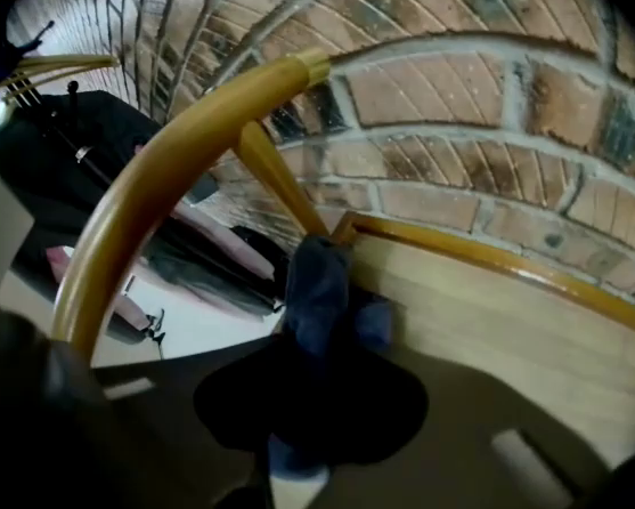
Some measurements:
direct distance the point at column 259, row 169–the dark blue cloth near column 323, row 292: 8.1 centimeters.
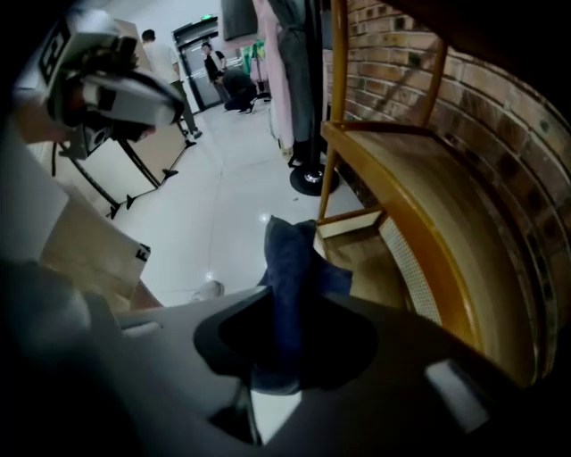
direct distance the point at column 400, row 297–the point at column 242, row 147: 150.8 centimeters.
